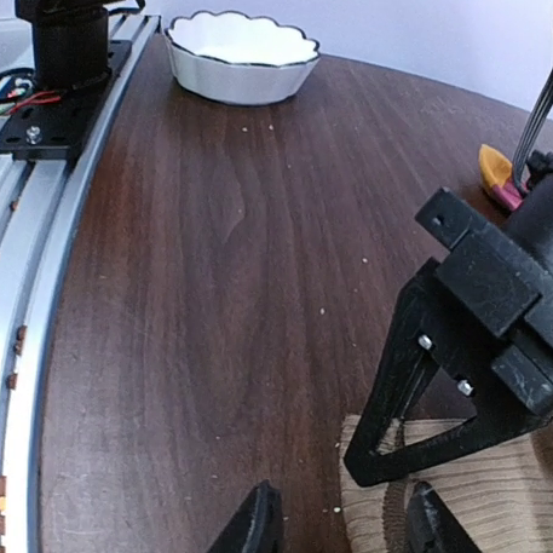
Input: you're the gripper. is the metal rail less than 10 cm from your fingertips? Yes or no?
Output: No.
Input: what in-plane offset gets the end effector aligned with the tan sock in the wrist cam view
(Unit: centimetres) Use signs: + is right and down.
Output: (9.0, 8.0)
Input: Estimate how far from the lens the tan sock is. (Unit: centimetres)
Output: 17.3
